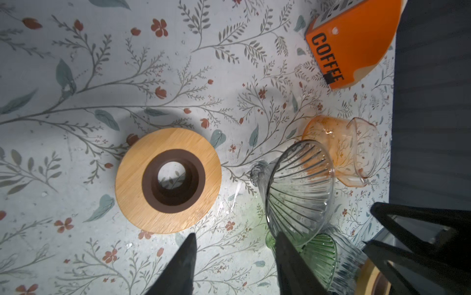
Input: Gripper vs the bright orange fan-shaped pack @ (357, 46) in the camera picture: move up or move down to point straight at it?
Output: That's a move up.
Input: The bright orange fan-shaped pack @ (357, 46), left or right of the fingertips, and how much? Roughly is fine.
Output: Estimate: 0.18 m to the right.
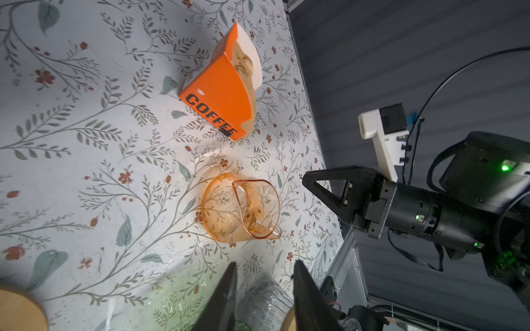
Input: Gripper vs the orange holder marked COFFEE in the camera picture: move up or move down to point straight at it?
Output: That's a move up.
Input: The orange holder marked COFFEE, left or right of the fingertips, and how much? Roughly is fine.
Output: Estimate: 0.05 m to the left.
